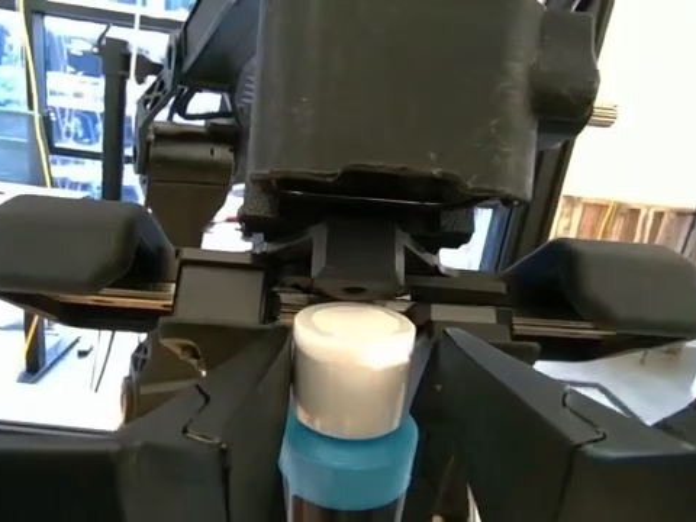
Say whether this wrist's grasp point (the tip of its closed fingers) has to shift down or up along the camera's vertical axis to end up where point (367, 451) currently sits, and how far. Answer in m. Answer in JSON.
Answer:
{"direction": "down", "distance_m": 0.019}

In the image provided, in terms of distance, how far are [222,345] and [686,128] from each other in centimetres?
363.9

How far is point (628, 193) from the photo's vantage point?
10.068ft

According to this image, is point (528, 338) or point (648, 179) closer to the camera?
point (528, 338)

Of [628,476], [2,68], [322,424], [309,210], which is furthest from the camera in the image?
[2,68]

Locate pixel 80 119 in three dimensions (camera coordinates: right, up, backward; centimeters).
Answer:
(-167.6, 88.6, -282.9)

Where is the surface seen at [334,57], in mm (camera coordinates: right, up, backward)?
(-3, 43, -99)

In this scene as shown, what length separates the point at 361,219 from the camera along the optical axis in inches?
4.75

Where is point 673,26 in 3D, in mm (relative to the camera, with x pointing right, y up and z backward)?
(1900, 1370, -2857)

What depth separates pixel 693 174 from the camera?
3.04m

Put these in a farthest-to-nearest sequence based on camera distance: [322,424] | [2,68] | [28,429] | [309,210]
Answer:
[2,68], [28,429], [309,210], [322,424]

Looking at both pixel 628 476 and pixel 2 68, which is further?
pixel 2 68

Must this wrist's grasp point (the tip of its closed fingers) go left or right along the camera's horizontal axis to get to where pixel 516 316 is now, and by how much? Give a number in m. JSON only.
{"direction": "right", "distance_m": 0.041}

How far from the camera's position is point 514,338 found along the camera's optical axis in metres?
0.12

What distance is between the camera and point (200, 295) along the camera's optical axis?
0.12 m

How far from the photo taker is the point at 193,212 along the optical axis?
14.05 inches

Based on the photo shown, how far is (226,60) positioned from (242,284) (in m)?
0.25

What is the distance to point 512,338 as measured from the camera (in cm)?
12.4

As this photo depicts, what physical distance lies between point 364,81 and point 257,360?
6.2 cm

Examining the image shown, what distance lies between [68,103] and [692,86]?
380.4 centimetres

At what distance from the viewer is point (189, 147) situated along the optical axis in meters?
0.35

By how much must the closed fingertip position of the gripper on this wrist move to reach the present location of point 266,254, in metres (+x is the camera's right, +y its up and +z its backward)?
(-0.027, 0.022, -0.024)

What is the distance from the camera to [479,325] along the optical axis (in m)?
0.12

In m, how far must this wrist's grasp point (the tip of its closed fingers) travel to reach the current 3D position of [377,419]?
0.02

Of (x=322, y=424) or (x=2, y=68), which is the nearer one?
(x=322, y=424)

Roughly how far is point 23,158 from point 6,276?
320.4cm

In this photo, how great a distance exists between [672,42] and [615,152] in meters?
0.68
